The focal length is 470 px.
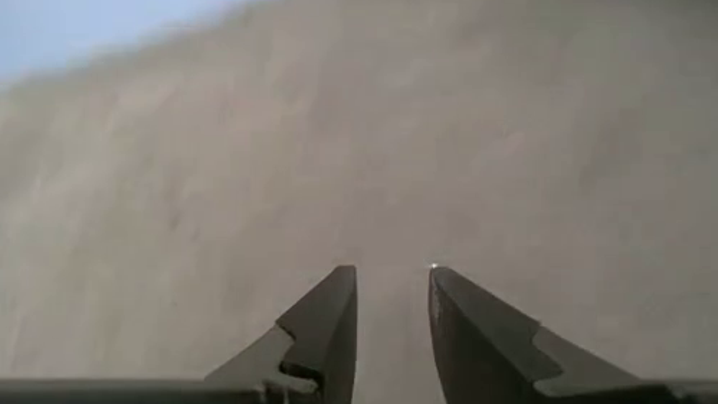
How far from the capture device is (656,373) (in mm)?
152

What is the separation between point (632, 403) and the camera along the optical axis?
0.139 ft

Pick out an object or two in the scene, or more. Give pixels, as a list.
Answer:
- towel (530,148)

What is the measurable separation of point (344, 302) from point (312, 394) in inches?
1.16

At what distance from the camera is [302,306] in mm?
80

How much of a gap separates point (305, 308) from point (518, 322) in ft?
0.116

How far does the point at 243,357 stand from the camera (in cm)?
6.3

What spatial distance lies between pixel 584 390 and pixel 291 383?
0.113 feet

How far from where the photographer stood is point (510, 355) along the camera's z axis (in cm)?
6.6

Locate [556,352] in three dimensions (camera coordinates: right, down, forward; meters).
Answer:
(0.028, 0.021, 0.066)

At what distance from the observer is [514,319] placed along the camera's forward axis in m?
0.077

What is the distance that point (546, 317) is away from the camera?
0.541 feet

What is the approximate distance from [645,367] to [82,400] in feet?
0.557

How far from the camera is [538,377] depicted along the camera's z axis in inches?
2.34

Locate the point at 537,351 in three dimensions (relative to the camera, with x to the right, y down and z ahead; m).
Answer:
(0.025, 0.021, 0.066)
